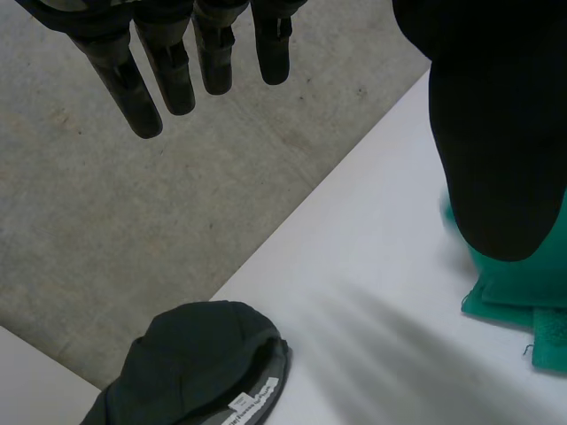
Question: For the log: distance between point <176, 212> and the white label at <258, 399>, in centimeters?
Answer: About 40.8 centimetres

Question: depth from camera for point <176, 212>
Give it in centimeters.
Answer: About 65.3 centimetres

Question: How far are point <360, 85> and point <416, 385> from each other, in centimeters?
Answer: About 63.8 centimetres

Question: What depth would a depth sensor at the camera report for the white label at <258, 399>, in centimeters?
Answer: About 33.5 centimetres

Question: How far from the camera would you say point <220, 290> is, in centimeters?
Answer: About 68.6 centimetres

